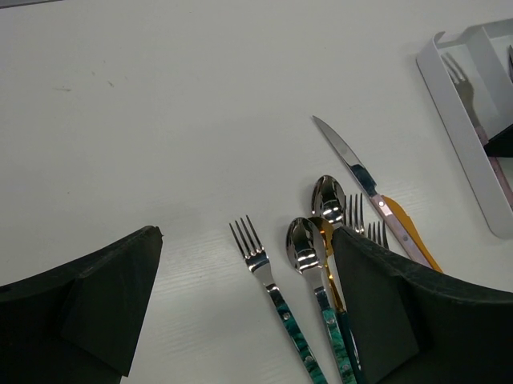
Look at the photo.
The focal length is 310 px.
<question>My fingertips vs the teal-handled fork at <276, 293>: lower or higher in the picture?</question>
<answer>higher</answer>
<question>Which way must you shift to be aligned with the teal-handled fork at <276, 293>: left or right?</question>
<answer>right</answer>
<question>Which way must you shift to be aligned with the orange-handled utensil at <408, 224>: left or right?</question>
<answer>right</answer>
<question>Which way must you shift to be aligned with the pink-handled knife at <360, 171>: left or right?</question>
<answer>right</answer>
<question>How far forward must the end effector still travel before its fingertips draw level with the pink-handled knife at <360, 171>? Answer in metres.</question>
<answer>roughly 0.17m</answer>
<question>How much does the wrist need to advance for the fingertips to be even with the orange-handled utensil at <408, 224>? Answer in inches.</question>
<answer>roughly 5in</answer>
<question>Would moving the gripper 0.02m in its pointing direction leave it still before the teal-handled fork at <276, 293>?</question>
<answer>yes</answer>
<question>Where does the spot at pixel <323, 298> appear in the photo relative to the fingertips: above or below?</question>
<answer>below</answer>
